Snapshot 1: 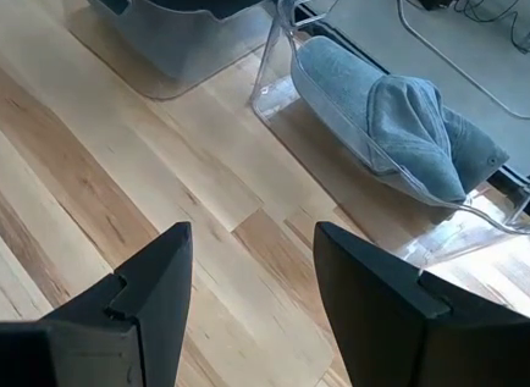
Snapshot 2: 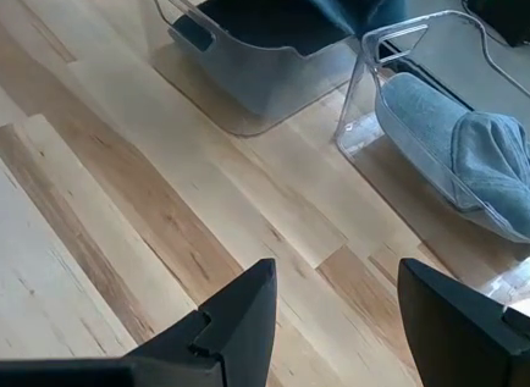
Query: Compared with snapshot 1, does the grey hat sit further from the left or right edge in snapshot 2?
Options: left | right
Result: left
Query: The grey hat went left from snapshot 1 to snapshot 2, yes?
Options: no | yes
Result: no
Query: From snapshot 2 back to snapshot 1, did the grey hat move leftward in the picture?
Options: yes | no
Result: yes
